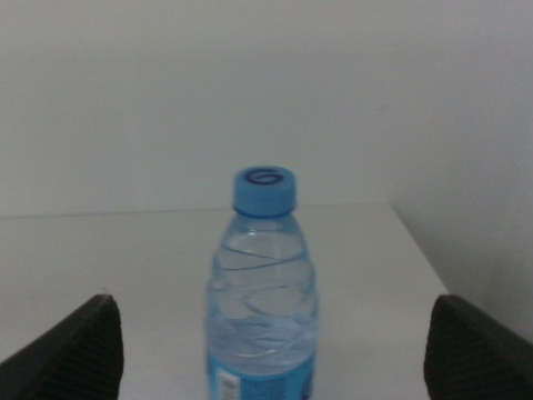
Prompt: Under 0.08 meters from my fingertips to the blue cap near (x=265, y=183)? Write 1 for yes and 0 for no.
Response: 0

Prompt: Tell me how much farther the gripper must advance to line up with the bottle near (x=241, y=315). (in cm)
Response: 13.1 centimeters

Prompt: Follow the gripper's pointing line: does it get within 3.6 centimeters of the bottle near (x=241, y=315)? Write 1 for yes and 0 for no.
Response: 0

